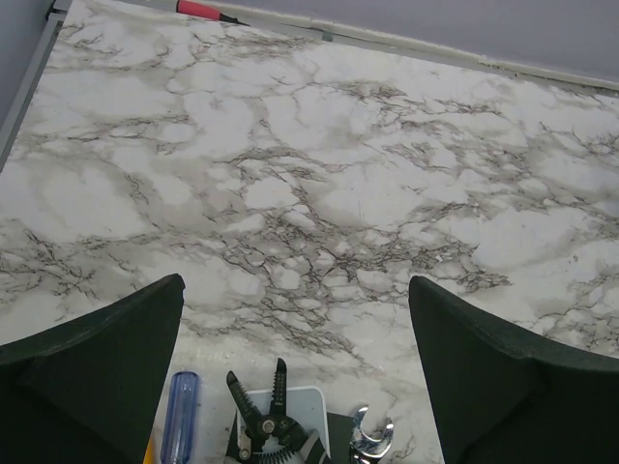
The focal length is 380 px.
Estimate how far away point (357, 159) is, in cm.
45.5
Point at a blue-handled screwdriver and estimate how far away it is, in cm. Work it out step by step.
Pixel: (180, 415)
Endpoints: (165, 415), (196, 420)
Apparent span = √((196 − 165)² + (420 − 415)²) = 31 px
Actual span ≈ 2.5 cm
Depth = focal length × actual span ÷ apparent span = 380 × 2.5 ÷ 31 = 30.6 cm
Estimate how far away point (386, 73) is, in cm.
51.9
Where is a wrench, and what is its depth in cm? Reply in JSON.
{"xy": [371, 448], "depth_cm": 33.4}
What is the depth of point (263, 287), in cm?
37.6
